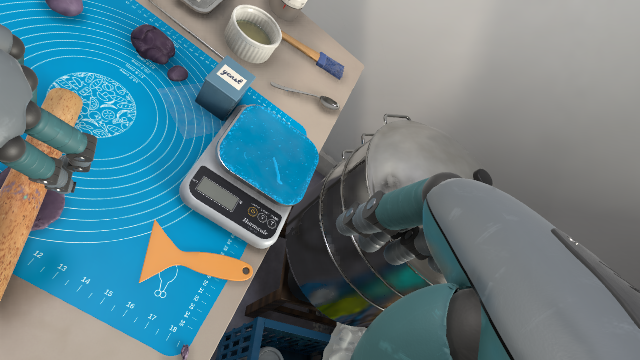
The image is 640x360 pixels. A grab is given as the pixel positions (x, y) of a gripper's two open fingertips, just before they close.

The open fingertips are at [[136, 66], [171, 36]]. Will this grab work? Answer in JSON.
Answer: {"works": true}

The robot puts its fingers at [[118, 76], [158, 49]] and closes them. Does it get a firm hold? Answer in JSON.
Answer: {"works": false, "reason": "finger_hits_object"}

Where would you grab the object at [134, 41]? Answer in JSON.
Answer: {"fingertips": [[128, 31], [173, 64]]}

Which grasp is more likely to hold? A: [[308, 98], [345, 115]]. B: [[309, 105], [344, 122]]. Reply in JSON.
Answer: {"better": "A", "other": "misses"}

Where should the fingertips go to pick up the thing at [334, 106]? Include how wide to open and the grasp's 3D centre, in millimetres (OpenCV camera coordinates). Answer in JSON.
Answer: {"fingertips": [[310, 94], [345, 112]], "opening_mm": 78, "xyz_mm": [16, -142, 734]}

